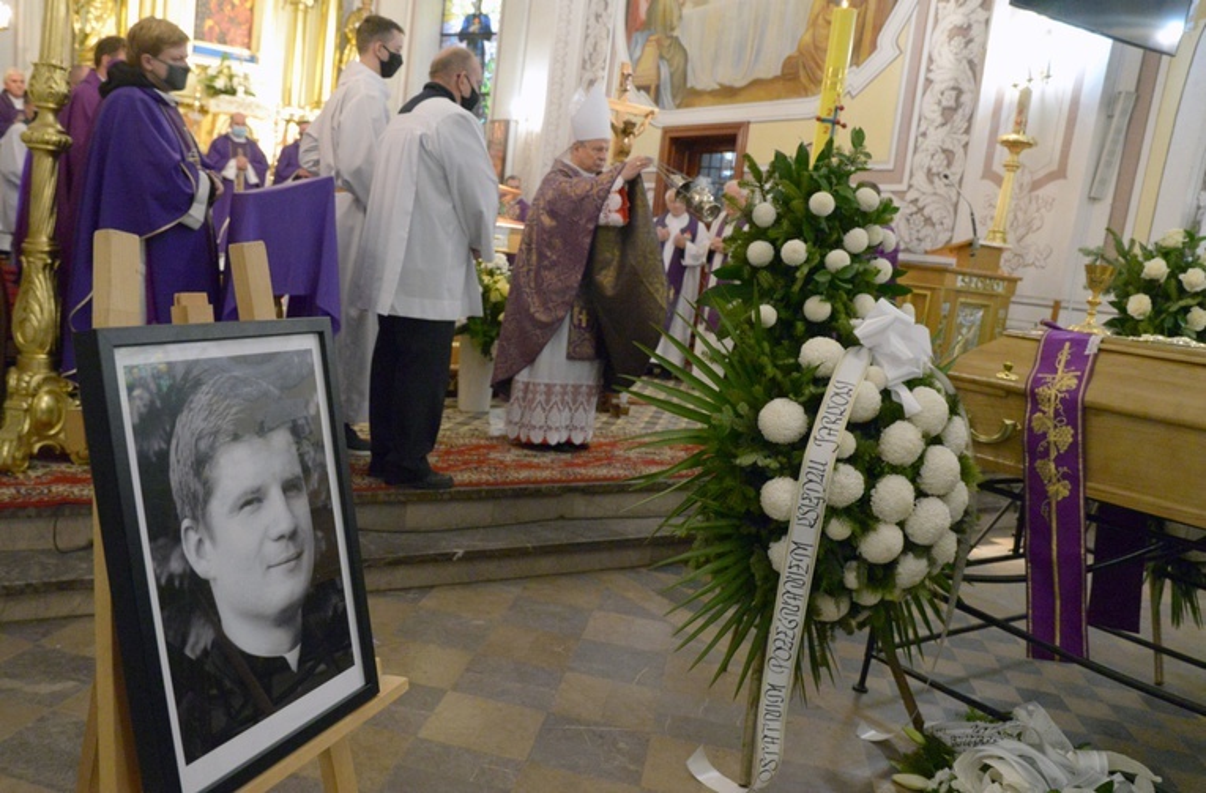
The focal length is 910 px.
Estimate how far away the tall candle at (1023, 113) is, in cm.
656.4
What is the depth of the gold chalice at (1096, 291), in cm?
285.7
